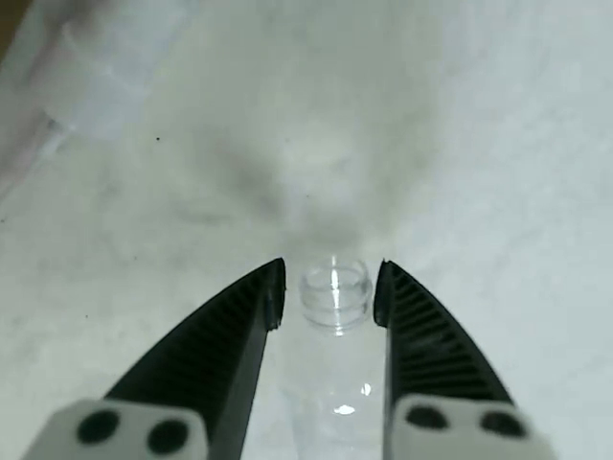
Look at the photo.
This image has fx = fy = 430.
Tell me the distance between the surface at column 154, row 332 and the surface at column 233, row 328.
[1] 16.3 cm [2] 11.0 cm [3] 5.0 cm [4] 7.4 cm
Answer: [4]
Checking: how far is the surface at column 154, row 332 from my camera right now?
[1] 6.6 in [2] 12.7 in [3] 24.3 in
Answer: [1]
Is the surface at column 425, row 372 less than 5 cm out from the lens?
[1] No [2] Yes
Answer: [1]
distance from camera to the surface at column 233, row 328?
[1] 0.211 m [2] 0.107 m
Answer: [2]
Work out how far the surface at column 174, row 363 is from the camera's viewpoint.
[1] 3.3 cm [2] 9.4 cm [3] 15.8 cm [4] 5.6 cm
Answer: [2]
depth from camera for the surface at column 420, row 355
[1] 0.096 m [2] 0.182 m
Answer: [1]
